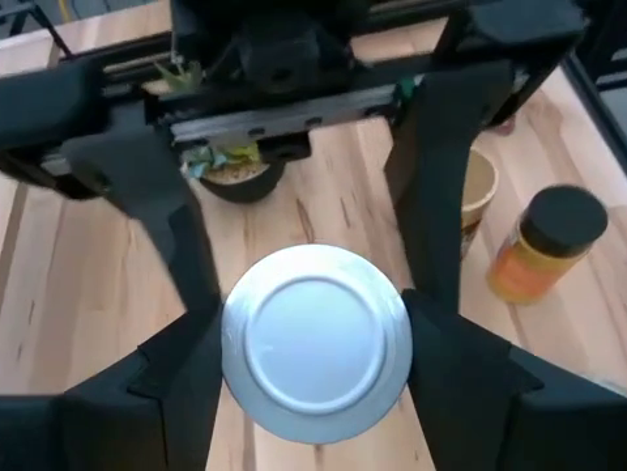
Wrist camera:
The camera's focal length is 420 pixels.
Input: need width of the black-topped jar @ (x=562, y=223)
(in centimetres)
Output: 4.4 cm
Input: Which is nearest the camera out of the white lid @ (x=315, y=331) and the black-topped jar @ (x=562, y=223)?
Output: the white lid
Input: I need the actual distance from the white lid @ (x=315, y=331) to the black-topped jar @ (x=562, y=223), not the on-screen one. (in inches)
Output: 9.5 in
